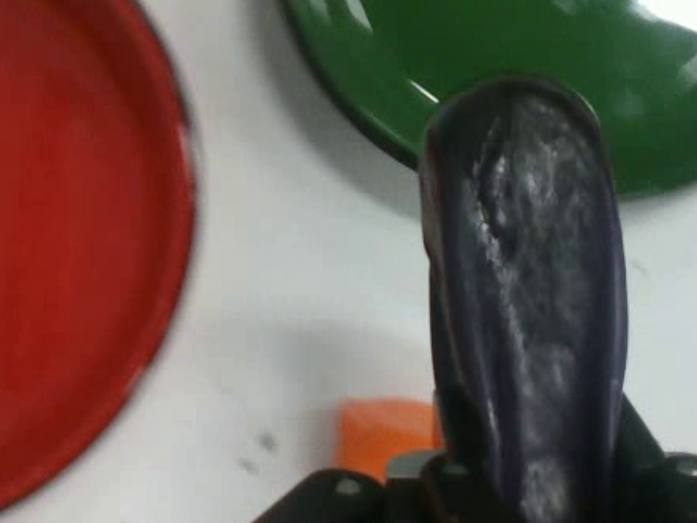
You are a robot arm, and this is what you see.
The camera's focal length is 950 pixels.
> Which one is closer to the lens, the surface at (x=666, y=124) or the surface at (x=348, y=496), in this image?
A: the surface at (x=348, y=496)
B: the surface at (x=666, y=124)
A
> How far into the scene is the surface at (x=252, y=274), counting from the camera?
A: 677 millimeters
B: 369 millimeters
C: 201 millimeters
B
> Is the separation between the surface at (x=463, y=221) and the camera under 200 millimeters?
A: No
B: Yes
B
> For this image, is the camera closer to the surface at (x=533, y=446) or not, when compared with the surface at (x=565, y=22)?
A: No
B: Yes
B
